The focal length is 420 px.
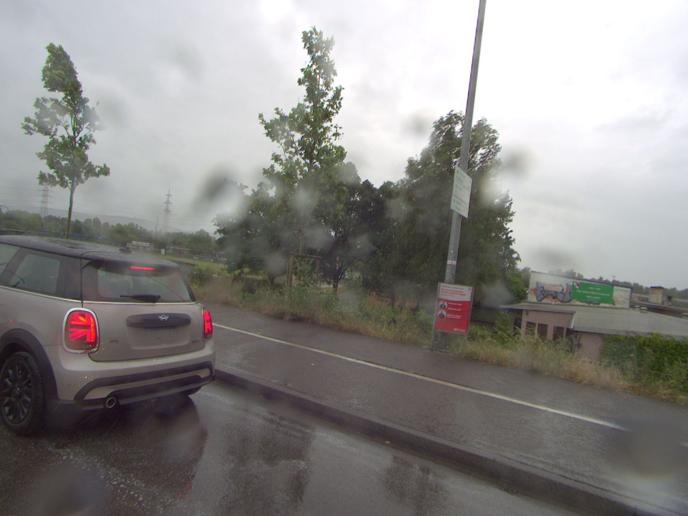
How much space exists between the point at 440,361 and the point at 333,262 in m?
35.2

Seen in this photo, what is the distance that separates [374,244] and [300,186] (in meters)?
28.7

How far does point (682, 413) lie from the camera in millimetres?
5875

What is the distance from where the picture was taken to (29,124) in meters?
15.9

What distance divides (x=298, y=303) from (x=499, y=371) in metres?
4.77

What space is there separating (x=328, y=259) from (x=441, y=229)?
36.8ft

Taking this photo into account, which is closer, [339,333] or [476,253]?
[339,333]

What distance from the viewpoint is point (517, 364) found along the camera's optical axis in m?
7.55

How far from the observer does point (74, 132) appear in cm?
1691

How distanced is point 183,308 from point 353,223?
118ft

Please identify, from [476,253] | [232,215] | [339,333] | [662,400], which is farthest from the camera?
[232,215]

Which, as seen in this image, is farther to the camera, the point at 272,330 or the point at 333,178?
the point at 333,178

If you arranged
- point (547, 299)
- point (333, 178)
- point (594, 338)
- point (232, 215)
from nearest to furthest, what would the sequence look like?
1. point (333, 178)
2. point (594, 338)
3. point (232, 215)
4. point (547, 299)

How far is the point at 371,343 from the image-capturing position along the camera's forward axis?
8.01m

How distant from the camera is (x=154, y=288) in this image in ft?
12.3

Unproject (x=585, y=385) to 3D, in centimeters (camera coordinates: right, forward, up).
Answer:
(377, 678, -193)

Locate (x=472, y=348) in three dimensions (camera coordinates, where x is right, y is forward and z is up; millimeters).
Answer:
(2312, 7715, -1563)

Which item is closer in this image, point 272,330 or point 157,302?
point 157,302

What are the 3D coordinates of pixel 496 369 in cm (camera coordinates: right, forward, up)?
(252, 711, -178)

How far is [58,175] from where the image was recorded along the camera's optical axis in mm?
16188

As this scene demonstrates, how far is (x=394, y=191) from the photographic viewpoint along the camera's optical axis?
39945mm

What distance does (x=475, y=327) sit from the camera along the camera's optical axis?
9425mm

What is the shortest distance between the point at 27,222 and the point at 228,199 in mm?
24663
